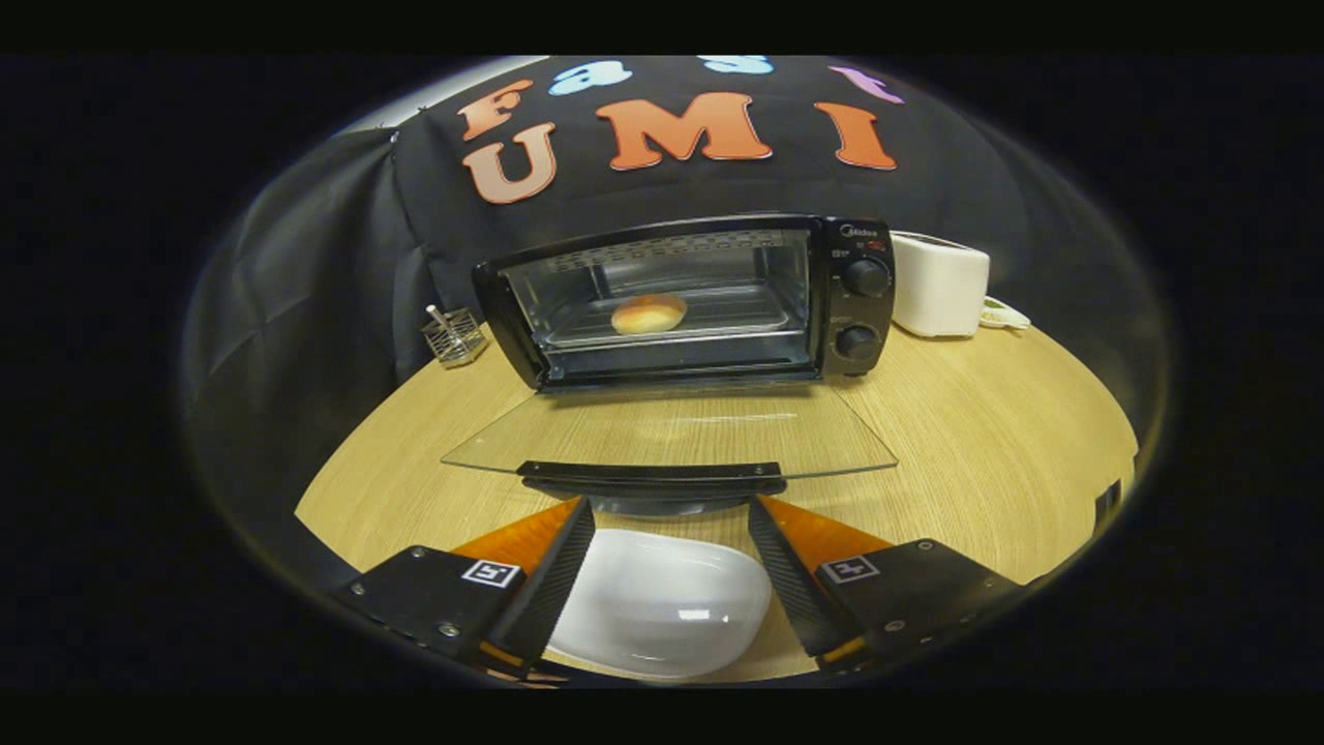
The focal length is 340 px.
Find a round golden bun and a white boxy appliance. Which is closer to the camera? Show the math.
Round golden bun: at (649, 314), depth: about 32.6 cm
White boxy appliance: at (940, 285), depth: about 28.9 cm
Compare the depths: 28.9 < 32.6
Closer to the camera: white boxy appliance
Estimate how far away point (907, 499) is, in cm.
18.6
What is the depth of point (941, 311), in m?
0.31
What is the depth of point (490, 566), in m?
0.08
